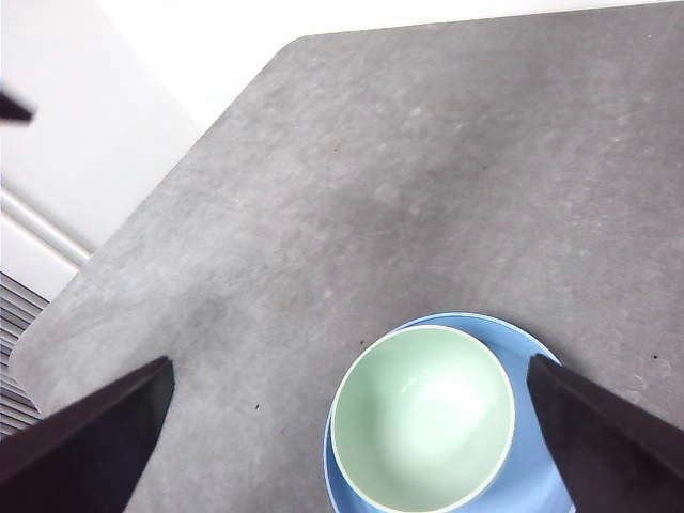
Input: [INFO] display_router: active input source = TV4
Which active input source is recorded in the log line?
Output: The recorded active input source is TV4.
Input: Can you tell how far the bowl at 423,416 is from the camera? Tell me briefly.
Output: Maybe 39.4 centimeters.
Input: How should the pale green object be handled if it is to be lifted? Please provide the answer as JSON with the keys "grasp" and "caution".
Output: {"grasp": "Pinch the rim gently, with one finger inside and one outside.", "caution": "Keep it level and avoid catching the blue dish beneath it."}
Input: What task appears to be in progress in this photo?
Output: The gripper appears to be either placing one dish inside another or about to lift it out.
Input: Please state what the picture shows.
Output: The picture shows a pale green bowl resting in a blue dish on a mottled grey surface, with dark gripper fingers on either side.
